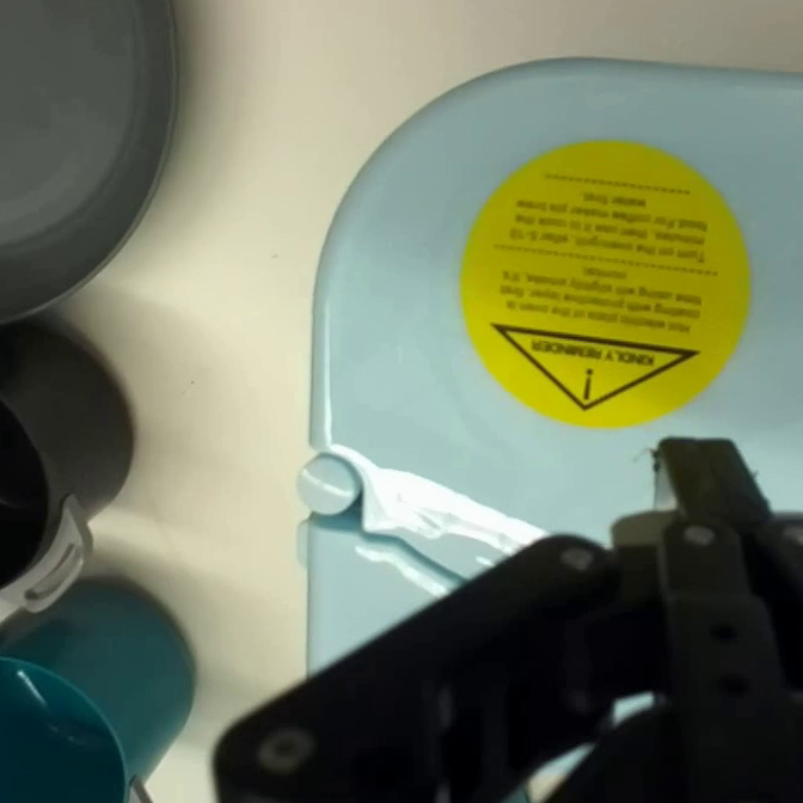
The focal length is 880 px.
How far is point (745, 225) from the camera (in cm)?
19.3
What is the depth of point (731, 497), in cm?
14.2
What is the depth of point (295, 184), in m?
0.412
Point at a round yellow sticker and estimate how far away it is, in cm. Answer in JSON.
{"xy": [605, 282], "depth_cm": 19.8}
